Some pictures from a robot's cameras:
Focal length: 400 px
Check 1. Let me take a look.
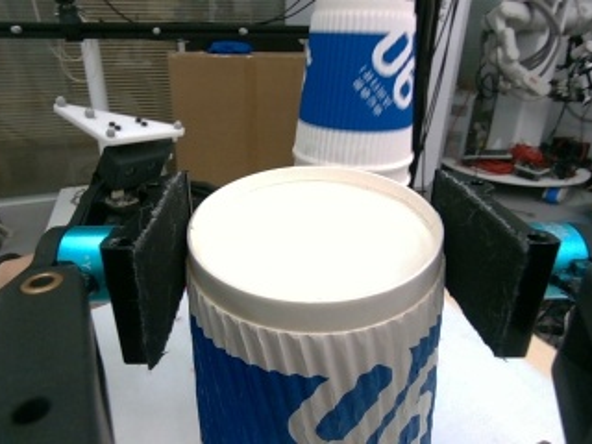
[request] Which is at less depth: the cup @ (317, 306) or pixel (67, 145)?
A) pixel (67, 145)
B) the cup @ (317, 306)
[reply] B)
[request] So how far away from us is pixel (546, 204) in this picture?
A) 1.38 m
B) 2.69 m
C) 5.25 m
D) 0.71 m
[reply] B)
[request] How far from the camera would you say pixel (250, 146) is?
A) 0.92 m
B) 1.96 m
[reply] B)
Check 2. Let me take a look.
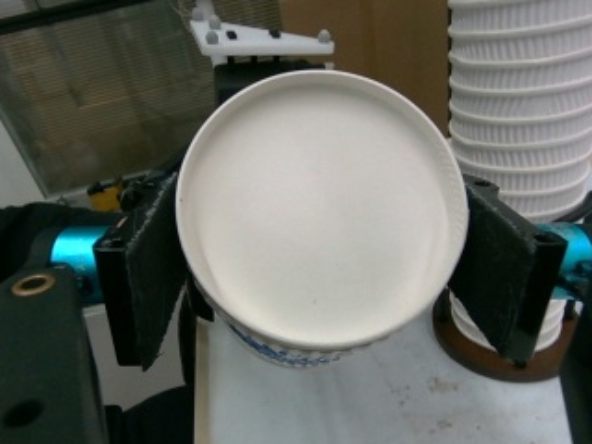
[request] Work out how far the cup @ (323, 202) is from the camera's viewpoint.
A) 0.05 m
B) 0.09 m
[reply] B)
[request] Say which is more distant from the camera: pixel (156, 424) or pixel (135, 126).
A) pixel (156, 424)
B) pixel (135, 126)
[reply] B)
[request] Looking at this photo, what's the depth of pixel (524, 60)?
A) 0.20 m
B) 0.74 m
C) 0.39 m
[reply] A)
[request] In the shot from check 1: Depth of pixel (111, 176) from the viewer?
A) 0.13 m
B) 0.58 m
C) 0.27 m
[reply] C)
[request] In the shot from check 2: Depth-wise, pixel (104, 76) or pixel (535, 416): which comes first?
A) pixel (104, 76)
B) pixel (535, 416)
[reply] B)
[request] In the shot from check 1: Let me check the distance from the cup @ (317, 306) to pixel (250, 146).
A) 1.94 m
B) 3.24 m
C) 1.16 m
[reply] A)
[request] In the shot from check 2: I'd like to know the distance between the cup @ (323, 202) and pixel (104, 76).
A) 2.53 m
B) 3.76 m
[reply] A)
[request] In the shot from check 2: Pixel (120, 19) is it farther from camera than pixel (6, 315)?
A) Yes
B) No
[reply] A)
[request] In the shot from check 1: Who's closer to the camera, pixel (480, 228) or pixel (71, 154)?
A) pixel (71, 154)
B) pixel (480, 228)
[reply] B)
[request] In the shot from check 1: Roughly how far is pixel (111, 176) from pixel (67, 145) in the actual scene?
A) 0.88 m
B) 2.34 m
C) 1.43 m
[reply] B)
